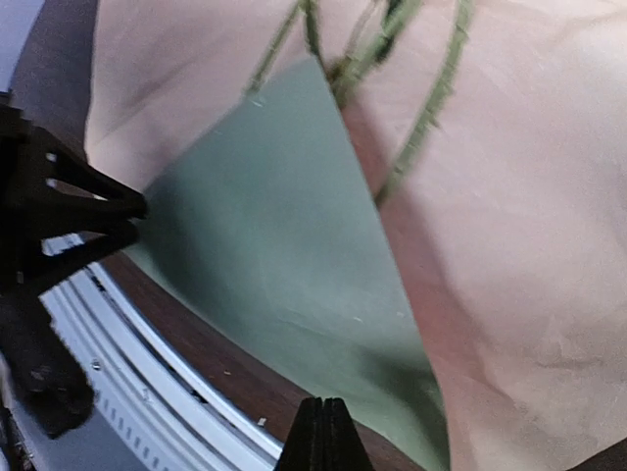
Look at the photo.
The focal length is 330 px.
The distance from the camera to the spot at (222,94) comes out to 166 millimetres.
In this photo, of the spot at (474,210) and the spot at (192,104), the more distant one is the spot at (192,104).
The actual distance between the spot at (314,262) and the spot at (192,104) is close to 117 millimetres.
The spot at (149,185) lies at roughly 187 millimetres from the camera.
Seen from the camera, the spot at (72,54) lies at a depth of 257 millimetres.
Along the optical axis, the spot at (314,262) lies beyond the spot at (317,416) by 65 millimetres.
